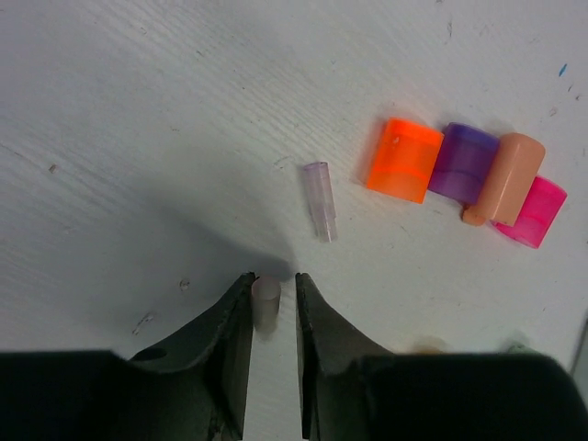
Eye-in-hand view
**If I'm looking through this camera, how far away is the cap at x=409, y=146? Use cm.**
14.3 cm

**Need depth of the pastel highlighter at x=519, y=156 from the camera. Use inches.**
6.1 in

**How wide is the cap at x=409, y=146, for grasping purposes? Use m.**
0.024 m

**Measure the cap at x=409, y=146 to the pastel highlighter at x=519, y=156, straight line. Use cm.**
5.4 cm

